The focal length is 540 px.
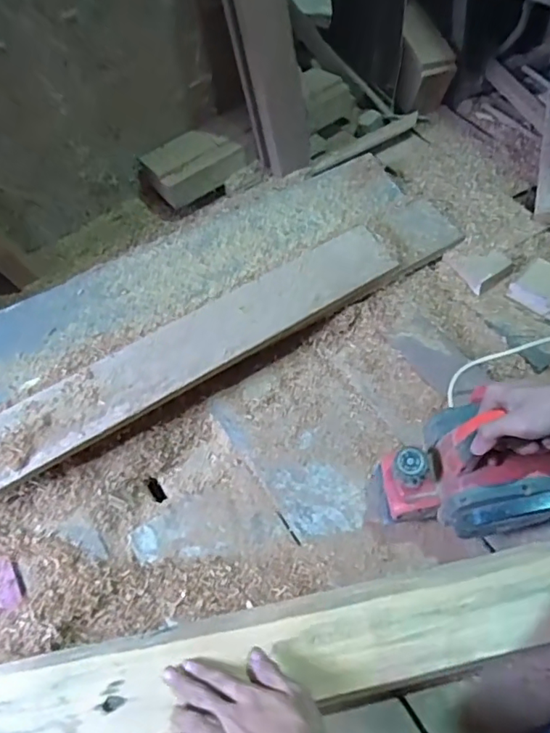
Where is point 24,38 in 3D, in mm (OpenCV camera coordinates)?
(-350, -461, 763)

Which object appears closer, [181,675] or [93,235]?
[181,675]

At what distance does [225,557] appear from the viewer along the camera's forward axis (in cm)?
69.6

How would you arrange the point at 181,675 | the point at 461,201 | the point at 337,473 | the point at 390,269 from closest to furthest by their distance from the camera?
the point at 181,675
the point at 337,473
the point at 390,269
the point at 461,201

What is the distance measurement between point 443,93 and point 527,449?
85.0 cm

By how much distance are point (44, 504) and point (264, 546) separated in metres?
0.299

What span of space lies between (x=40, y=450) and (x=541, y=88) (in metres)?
1.139

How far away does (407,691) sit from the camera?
59.1 centimetres

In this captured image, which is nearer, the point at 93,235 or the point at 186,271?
the point at 186,271

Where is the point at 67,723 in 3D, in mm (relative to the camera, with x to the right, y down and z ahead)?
(-197, 342, 558)

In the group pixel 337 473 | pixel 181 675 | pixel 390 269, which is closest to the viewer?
pixel 181 675

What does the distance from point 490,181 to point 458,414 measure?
1.761 ft

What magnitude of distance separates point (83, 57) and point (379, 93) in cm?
61.6

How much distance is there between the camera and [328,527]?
27.74 inches

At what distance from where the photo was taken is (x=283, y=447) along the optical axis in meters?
0.772

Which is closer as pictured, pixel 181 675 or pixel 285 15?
pixel 181 675

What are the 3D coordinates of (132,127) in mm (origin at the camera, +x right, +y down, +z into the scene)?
(-241, -410, 923)

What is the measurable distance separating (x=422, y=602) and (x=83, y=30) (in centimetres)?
89.9

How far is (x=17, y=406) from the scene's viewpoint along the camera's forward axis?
768 mm

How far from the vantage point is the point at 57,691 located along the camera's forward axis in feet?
1.892

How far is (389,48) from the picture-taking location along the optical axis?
1023 mm

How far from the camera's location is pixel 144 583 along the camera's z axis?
68.6 cm

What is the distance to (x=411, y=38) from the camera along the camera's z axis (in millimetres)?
985
